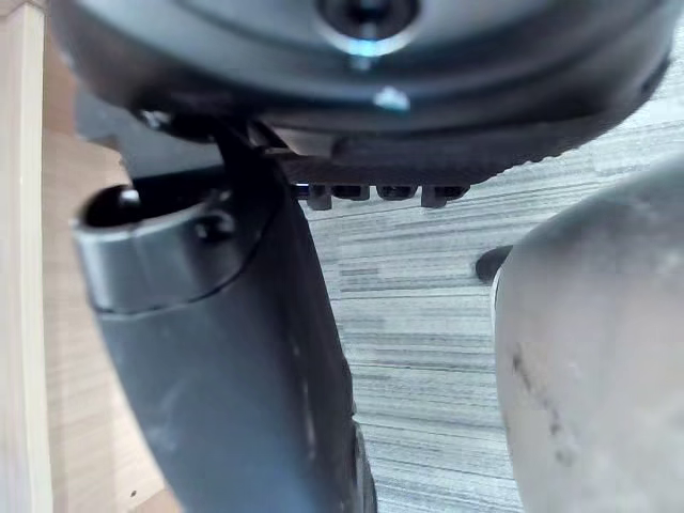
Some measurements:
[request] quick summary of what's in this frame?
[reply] Close-up from the wrist camera of dark gripper or robot parts, with a blurry pale rounded object at the right, over a grey streaked surface with light wood-look material at the left.
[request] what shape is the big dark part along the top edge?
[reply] It's rounded, with a curved lower edge.
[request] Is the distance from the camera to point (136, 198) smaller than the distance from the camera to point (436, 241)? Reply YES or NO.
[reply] YES
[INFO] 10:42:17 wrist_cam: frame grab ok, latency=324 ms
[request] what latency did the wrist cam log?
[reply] It logged a latency of 324 ms.
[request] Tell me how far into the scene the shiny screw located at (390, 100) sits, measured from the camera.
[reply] 4.7cm
